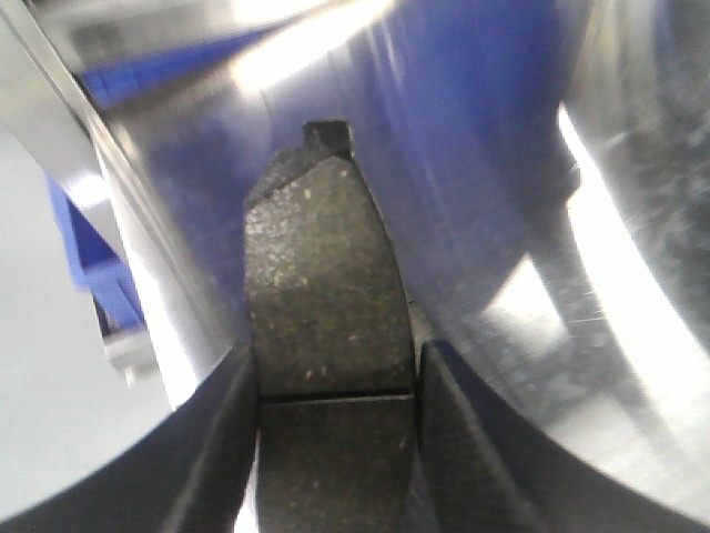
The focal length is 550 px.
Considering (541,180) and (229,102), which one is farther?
(229,102)

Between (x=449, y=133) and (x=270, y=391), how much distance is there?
0.337 m

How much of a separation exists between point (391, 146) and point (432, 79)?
82 millimetres

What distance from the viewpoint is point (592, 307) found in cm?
31.6

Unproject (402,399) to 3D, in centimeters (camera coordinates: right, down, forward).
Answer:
(1.2, 3.3, 11.5)

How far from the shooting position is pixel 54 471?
3.737ft

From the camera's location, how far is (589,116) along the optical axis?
0.406 meters

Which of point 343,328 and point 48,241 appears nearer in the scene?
point 343,328

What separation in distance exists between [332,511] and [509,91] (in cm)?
38.7

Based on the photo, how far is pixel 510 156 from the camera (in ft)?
1.291

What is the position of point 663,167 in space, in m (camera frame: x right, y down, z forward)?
(0.215, -0.050, 0.369)

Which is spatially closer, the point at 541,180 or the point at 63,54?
the point at 541,180

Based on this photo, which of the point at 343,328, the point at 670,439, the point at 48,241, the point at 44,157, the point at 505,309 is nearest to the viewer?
the point at 343,328

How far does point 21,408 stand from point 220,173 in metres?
1.103

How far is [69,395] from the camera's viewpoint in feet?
4.053

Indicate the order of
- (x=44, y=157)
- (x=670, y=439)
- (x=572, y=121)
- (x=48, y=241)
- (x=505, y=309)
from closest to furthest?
1. (x=670, y=439)
2. (x=505, y=309)
3. (x=572, y=121)
4. (x=44, y=157)
5. (x=48, y=241)

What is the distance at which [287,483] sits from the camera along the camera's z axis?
11.5cm

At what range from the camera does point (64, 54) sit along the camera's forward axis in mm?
430

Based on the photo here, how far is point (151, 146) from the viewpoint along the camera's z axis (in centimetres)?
45.5

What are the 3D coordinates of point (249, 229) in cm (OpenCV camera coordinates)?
(-2.1, -0.3, 12.1)

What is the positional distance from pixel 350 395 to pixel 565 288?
9.78 inches

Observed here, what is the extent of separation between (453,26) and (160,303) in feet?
1.143

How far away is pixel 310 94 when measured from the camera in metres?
0.466
